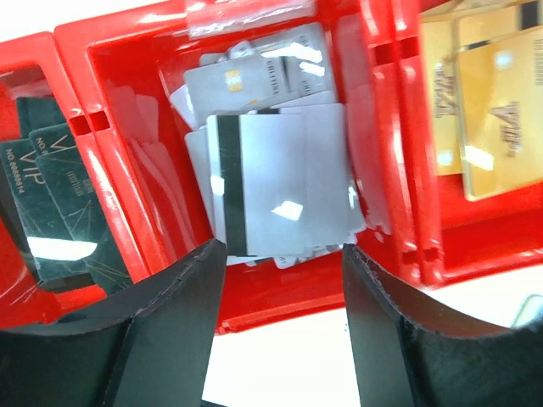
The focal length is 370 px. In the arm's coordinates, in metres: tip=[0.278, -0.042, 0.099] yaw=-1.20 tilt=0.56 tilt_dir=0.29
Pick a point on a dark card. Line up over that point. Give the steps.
Dark card: pixel (37, 109)
Where the gripper would land: (280, 197)
Gap right in the image ~ -0.132 m
Gap up in the image ~ 0.051 m
Image right, in the arm's axes = (cos(yaw), sin(yaw)) = (cos(-1.20), sin(-1.20)) = (0.362, -0.932)
Image up, in the arm's axes = (-sin(yaw), cos(yaw)) = (0.932, 0.362)
Move = gap right * image right + gap up * image up = -0.132 * (0.362, -0.932) + 0.051 * (0.932, 0.362) = (0.000, 0.141) m
Goal = tip + move = (0.278, -0.042) + (0.000, 0.141) = (0.278, 0.099) m
Distance to move = sqrt(0.000**2 + 0.141**2) = 0.141 m
Lined up to begin with (within 0.02 m)? 0.141 >= 0.02, so no
